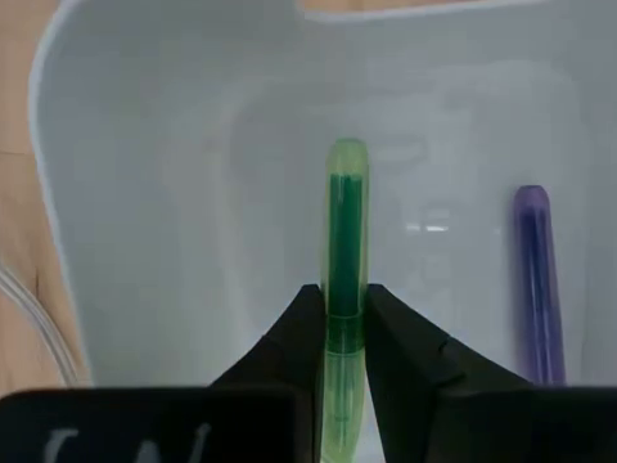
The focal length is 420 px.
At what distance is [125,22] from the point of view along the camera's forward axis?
0.133m

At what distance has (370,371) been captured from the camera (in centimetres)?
9.4

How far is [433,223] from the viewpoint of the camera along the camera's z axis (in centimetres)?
13.9

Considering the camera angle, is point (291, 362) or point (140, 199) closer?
point (291, 362)

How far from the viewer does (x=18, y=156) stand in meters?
0.145

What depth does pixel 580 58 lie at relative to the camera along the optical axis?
13.0cm

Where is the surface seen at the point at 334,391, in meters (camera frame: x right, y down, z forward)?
(0.007, 0.042, 0.110)

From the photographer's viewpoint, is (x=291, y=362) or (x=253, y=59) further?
(x=253, y=59)

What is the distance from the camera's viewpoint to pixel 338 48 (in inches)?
5.13

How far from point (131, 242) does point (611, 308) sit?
0.172 m

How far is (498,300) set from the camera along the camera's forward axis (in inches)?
5.66

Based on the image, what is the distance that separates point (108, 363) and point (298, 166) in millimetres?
105

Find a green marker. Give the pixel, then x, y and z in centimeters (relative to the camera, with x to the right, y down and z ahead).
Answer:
[346, 220], at (0.9, -0.3, 9.9)

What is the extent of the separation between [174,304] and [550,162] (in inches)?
5.38

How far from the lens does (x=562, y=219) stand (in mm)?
139

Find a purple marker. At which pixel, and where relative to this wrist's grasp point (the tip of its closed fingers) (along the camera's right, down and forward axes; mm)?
(536,283), offset (67, -2, 31)

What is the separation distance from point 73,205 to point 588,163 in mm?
176

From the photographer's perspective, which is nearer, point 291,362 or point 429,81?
point 291,362

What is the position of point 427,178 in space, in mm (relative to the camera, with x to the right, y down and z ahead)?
(39, -17, 136)
